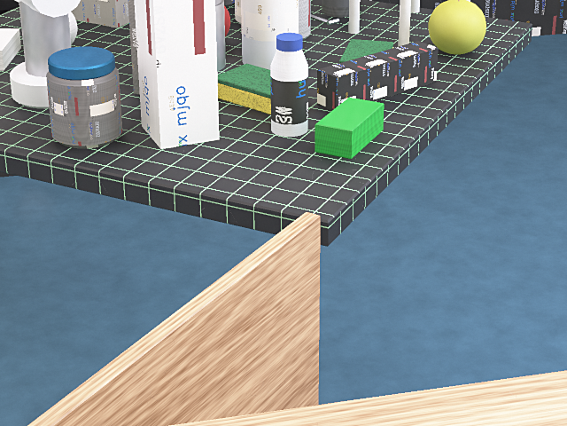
Q1. Is the bottle seen at x=289, y=87 nearer than 0.7 m to the camera or not? Write 1 for yes and 0 for no.
A1. 0

Q2. Is it the surface at x=526, y=396 or the block seen at x=349, y=128 that's closer to the camera?
A2. surface at x=526, y=396

Q3. what is distance of the jar seen at x=84, y=97 to the camera
I need it in m. No need to be exact.
A3. 1.4

Q4. Find the distance between the box seen at x=377, y=74 and the camera. I need it in m. No need to be exact.
A4. 1.5

Q5. At what distance from the camera does the surface at x=355, y=193 appear? I need it in m. No need to be exact.
A5. 1.3

Q6. Estimate depth: the surface at x=90, y=72. I need it in m. No need to be exact.
A6. 1.4

Q7. Using depth, how far is the box seen at x=377, y=74 from the jar seen at x=84, y=97? I need it in m. No need to be exact.
A7. 0.4

